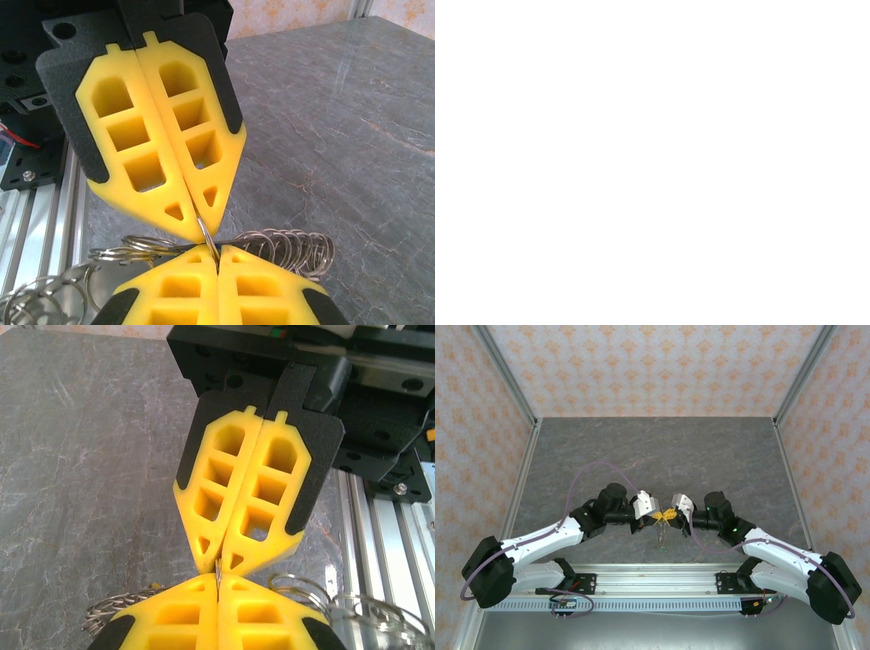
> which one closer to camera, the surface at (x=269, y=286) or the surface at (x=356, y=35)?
the surface at (x=269, y=286)
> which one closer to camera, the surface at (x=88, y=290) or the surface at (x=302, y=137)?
the surface at (x=88, y=290)
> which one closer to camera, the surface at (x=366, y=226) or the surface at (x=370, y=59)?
the surface at (x=366, y=226)
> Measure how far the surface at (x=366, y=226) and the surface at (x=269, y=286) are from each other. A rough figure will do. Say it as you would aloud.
nine inches
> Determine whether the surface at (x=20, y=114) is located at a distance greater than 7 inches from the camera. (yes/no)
yes
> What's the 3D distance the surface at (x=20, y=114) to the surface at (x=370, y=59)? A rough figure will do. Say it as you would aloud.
twenty-three inches
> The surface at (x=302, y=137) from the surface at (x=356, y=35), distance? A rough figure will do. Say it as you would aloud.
sixteen inches
